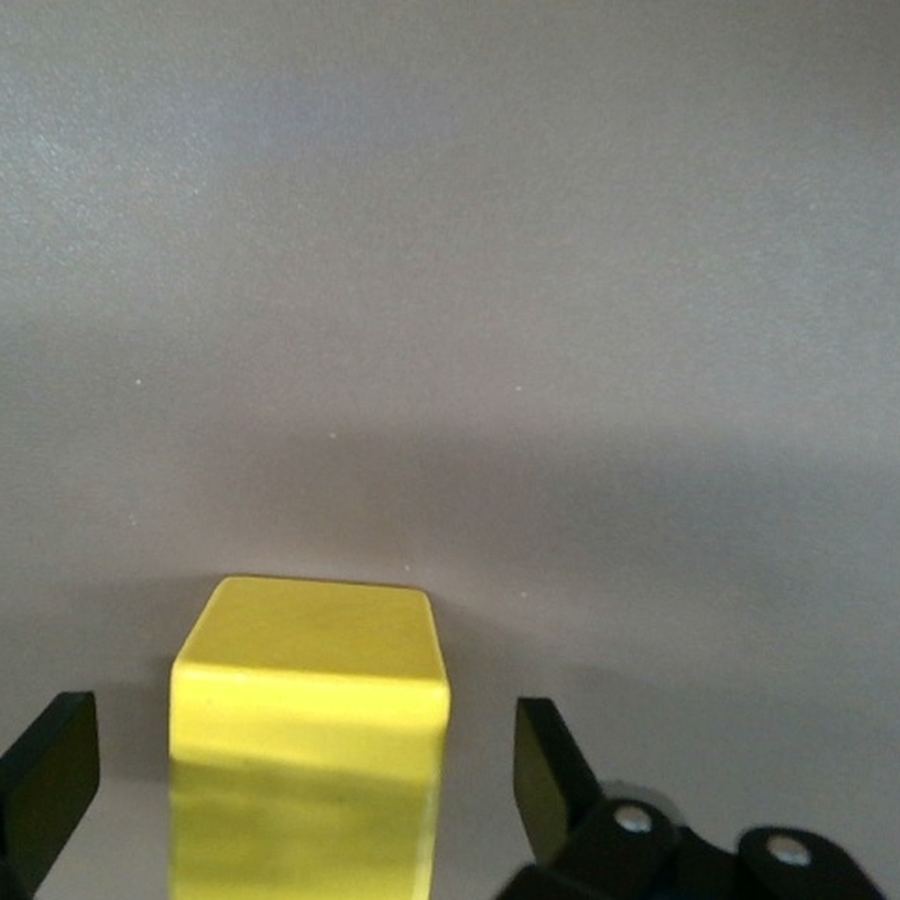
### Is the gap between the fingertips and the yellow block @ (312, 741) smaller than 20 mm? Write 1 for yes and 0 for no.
0

